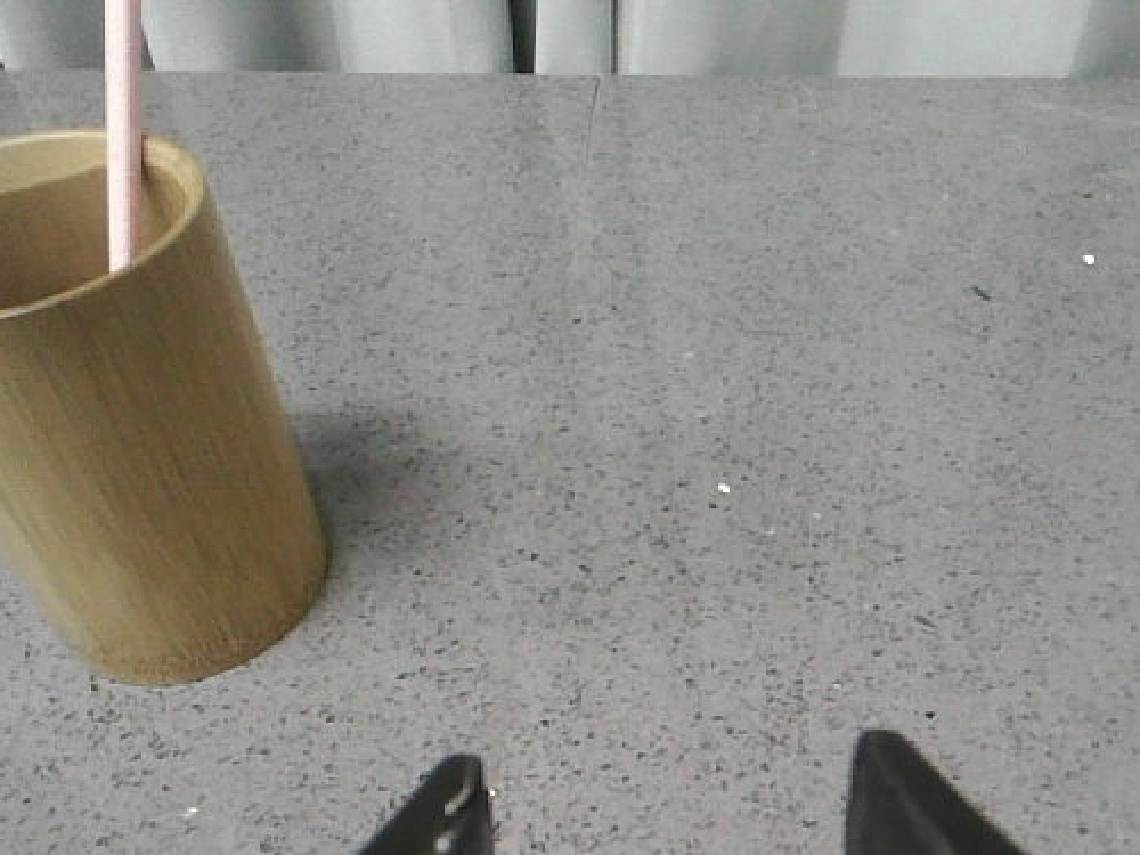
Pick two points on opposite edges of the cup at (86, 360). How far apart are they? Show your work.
Real size ≈ 14.6 cm
Edges: (14, 138), (190, 678)
Apparent size = √((190 - 14)² + (678 - 138)²) = 568 px
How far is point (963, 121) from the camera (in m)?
0.55
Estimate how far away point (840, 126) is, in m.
0.55
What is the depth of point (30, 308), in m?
0.23
